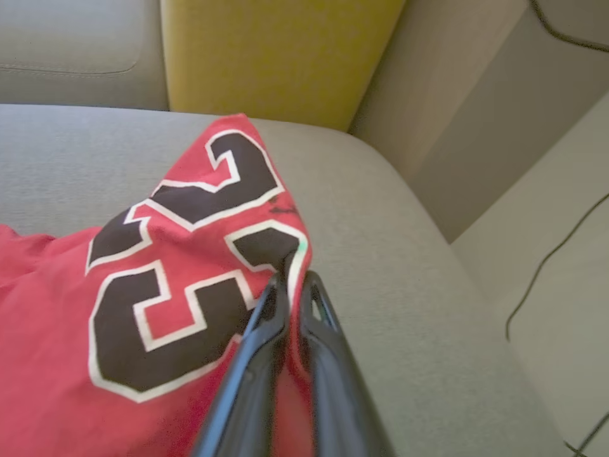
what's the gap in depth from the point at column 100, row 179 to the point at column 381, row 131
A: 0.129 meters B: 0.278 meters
B: 0.278 meters

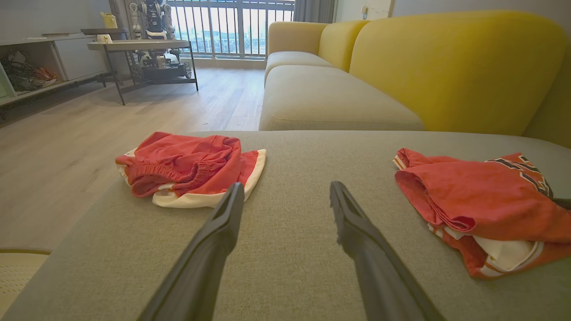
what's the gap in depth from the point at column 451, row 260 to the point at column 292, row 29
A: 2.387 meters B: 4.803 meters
A: 2.387 meters

